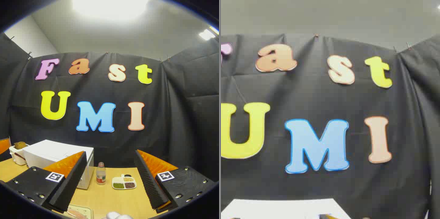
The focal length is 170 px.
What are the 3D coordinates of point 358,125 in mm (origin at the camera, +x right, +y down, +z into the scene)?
(174, 106, 1040)

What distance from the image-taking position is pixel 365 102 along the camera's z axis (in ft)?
3.70

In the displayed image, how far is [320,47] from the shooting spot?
3.880 ft

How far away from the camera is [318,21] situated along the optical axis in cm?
183.0

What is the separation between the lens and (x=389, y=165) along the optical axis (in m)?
1.00

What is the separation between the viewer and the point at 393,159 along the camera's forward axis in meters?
1.02

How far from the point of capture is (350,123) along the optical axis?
1.03m

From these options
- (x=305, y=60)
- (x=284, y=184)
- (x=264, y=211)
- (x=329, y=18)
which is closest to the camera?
(x=264, y=211)

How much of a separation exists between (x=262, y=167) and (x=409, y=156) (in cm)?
94.7

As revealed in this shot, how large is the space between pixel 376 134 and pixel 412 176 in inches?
17.12

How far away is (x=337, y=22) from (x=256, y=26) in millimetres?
940

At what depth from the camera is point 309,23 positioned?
1794 millimetres

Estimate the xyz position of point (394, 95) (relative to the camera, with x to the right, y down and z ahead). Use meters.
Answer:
(0.495, -0.140, 1.241)

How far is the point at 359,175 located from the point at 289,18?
6.303 feet

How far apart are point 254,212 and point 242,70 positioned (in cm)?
90.9

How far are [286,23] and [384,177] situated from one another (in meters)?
1.93

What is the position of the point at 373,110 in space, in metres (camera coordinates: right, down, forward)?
(0.290, -0.004, 1.125)

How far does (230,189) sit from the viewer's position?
2.050 feet

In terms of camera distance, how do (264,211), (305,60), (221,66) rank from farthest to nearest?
(305,60) > (221,66) > (264,211)

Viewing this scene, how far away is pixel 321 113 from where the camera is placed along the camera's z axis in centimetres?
98.9

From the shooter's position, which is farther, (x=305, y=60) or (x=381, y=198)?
(x=305, y=60)

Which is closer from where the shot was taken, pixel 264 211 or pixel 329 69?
pixel 264 211
